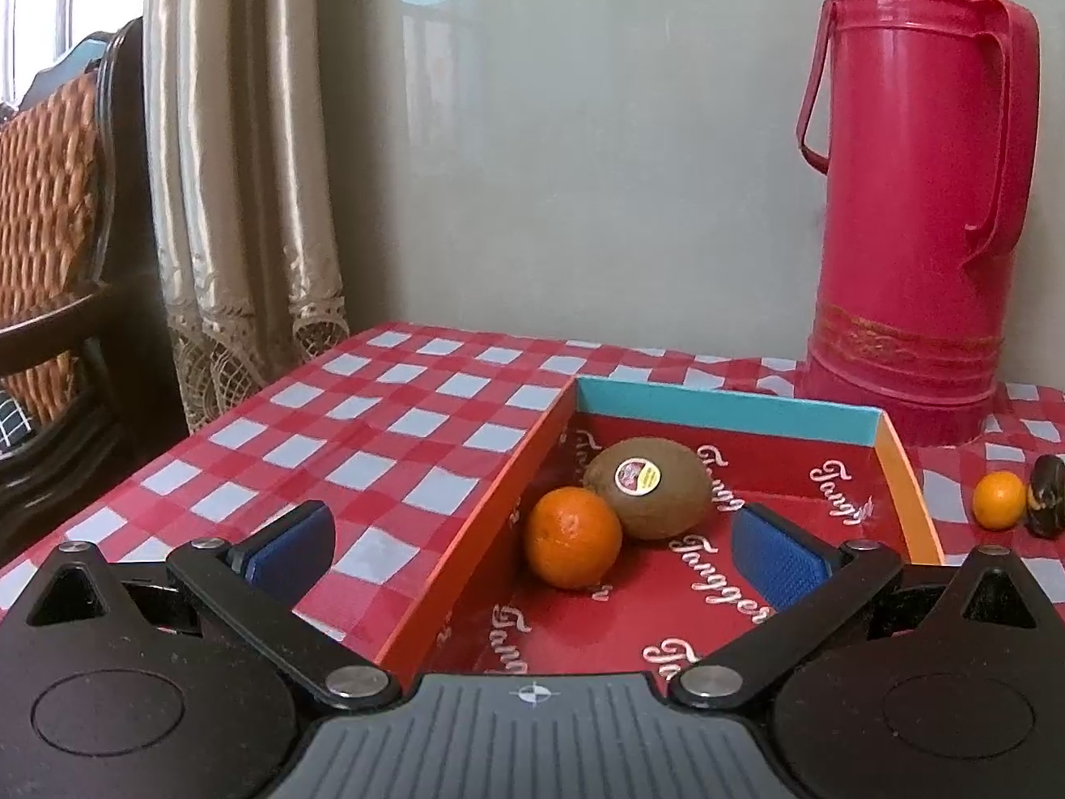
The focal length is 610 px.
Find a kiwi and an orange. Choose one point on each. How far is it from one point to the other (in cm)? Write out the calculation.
Kiwi: at (654, 483), depth ~ 25.7 cm
Orange: at (573, 528), depth ~ 23.6 cm
Difference in the image plane ~ 3.9 cm
Depth difference = 25.7 - 23.6 = 2.1 cm
Straight-line distance = sqrt(difference in the image plane**2 + depth difference**2) = sqrt(3.9**2 + 2.1**2) = 4.4 cm
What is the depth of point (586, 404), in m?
0.32
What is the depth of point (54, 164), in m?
0.59
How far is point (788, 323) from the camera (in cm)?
49.4
